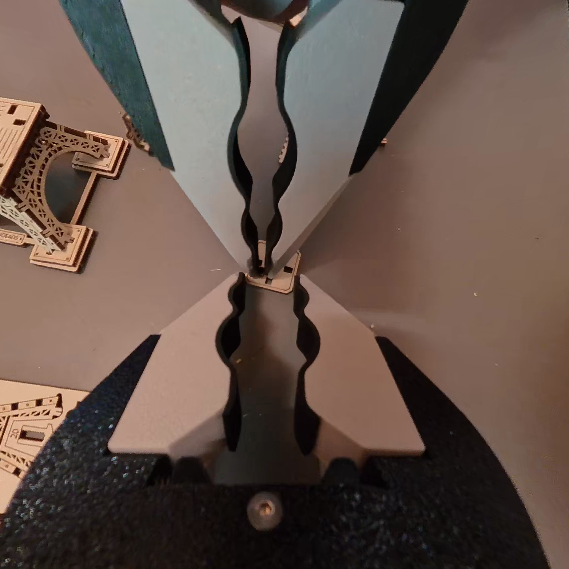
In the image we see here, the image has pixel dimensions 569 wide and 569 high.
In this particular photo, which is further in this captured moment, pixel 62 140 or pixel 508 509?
pixel 62 140

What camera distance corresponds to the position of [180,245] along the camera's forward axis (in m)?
0.158

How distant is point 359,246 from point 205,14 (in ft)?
0.386

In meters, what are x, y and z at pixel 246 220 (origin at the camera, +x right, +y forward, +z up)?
(-0.016, 0.122, 0.025)

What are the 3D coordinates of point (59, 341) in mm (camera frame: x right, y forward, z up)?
(-110, 135, -29)

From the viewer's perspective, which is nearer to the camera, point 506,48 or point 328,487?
point 328,487

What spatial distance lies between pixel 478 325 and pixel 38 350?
0.221 meters

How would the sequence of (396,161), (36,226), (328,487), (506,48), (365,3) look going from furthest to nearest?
(506,48)
(396,161)
(36,226)
(365,3)
(328,487)

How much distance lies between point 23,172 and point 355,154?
144 mm

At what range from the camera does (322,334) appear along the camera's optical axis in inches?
3.76

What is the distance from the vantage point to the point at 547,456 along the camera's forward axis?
5.34 inches

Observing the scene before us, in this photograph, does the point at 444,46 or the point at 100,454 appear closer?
the point at 100,454

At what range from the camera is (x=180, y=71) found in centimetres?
7.9

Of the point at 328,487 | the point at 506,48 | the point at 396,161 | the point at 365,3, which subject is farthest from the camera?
the point at 506,48

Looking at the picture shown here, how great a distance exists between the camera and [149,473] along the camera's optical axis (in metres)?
0.054

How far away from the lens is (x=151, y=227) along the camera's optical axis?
6.29 inches

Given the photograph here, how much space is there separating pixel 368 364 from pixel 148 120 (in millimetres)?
95

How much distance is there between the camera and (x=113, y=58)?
76 mm

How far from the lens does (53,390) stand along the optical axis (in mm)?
126

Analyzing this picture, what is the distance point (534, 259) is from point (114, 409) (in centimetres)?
21.0

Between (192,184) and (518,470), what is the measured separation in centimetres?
18.5

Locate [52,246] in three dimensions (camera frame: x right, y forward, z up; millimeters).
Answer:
(-115, 140, 18)

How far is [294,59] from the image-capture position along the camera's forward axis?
0.260ft
